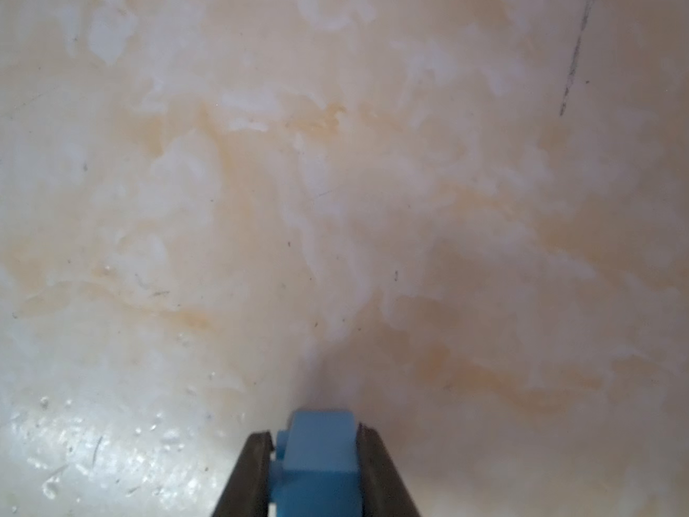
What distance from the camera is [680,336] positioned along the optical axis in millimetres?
130

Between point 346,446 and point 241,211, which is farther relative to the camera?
point 241,211

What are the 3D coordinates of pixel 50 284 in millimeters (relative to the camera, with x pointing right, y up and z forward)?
(-99, -8, 108)

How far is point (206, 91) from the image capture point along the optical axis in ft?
0.375

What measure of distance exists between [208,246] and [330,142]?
0.052 metres

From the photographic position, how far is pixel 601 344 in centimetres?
12.8

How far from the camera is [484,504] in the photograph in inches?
4.85

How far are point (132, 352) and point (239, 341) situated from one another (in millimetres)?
36

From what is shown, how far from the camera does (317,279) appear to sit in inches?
4.64

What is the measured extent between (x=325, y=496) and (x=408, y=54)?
0.122m

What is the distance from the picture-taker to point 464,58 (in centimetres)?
12.3

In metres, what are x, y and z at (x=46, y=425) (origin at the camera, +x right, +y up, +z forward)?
(-0.100, -0.052, 0.108)

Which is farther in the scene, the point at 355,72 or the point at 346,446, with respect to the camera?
the point at 355,72

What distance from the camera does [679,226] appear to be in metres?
0.131

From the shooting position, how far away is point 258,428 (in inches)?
4.55

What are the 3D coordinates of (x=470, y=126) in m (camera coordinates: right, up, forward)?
(0.041, 0.041, 0.124)

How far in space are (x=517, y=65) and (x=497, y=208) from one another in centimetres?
4.5

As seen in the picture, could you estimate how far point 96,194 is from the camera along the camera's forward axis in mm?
110

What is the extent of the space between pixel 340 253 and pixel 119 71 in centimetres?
9.3

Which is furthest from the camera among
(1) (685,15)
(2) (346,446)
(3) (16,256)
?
(1) (685,15)

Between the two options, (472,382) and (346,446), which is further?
(472,382)

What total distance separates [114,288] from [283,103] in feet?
0.265

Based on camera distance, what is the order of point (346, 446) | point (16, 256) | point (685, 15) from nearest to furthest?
point (346, 446), point (16, 256), point (685, 15)
